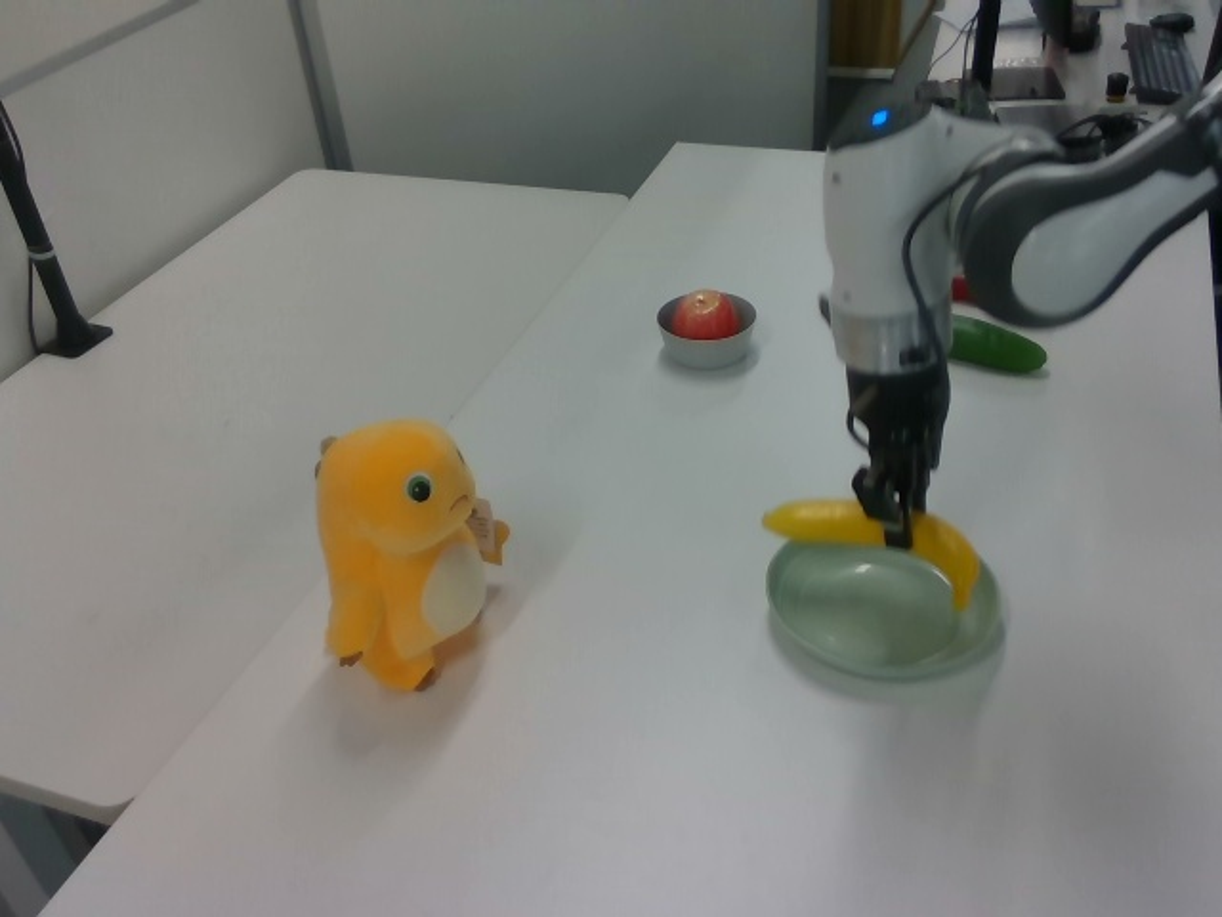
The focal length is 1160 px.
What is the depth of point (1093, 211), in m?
0.716
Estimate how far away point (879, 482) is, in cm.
89.8
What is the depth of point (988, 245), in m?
0.741
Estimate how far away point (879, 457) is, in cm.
91.2
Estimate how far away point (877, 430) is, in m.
0.906
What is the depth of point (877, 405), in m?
0.893
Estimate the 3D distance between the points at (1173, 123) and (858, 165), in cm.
19.3
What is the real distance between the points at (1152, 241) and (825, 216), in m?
0.217
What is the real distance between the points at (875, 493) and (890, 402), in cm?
7.4
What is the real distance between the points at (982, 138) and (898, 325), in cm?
13.9
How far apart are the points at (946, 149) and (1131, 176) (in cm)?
12.9
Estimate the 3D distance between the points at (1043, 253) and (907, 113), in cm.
14.5
